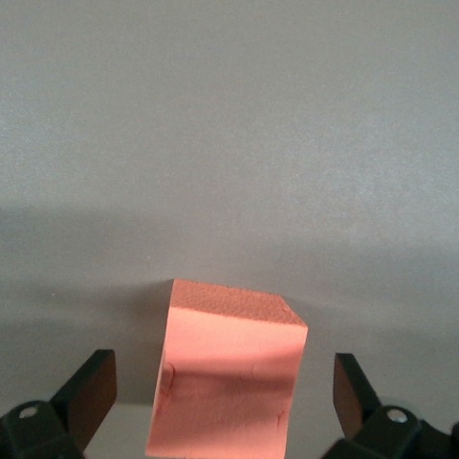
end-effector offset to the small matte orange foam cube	Right 0.4 cm / up 2.0 cm / back 1.6 cm.
